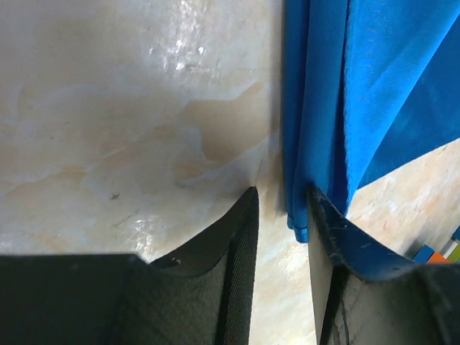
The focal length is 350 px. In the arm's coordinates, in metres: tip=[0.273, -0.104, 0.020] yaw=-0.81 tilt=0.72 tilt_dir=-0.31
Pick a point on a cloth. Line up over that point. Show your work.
Cloth: at (416, 30)
Spot straight below the gripper: (269, 184)
Gap right in the picture ≈ 0.076 m
Gap up in the picture ≈ 0.058 m
Picture right, in the arm's axes = (cos(yaw), sin(yaw)) = (cos(-0.81), sin(-0.81)) = (0.689, -0.724)
Picture up, in the arm's axes = (-sin(yaw), cos(yaw)) = (0.724, 0.689)
Move = gap right × picture right + gap up × picture up = 0.076 × (0.689, -0.724) + 0.058 × (0.724, 0.689) = (0.094, -0.015) m
Goal = tip + move = (0.273, -0.104) + (0.094, -0.015) = (0.367, -0.119) m
Distance to move = √(0.094² + (-0.015)²) = 0.095 m
Already lined up (within 0.02 m)? 0.095 ≥ 0.02, so no
